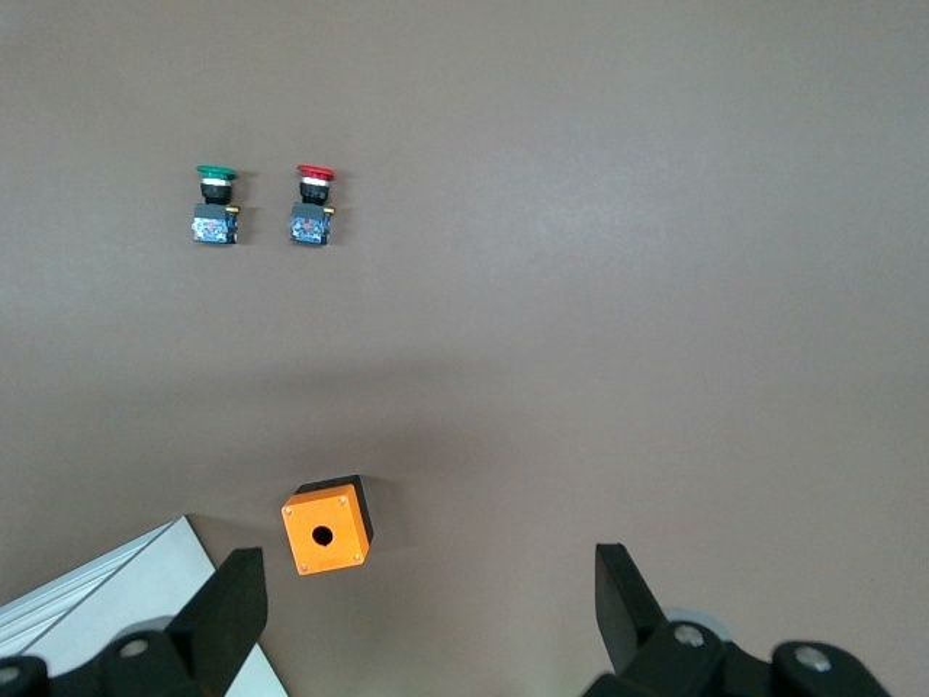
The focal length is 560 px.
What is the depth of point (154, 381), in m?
0.632
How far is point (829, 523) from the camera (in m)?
0.641
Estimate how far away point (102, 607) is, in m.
0.484
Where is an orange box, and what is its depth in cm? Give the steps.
Location: (327, 522)
Edge pixels: (318, 483), (337, 568)
Size in the image = √((337 − 318)² + (568 − 483)²) = 87 px
Actual size ≈ 9.3 cm
Distance = focal length × actual size / size in the image = 560 × 9.3 / 87 = 59.9 cm
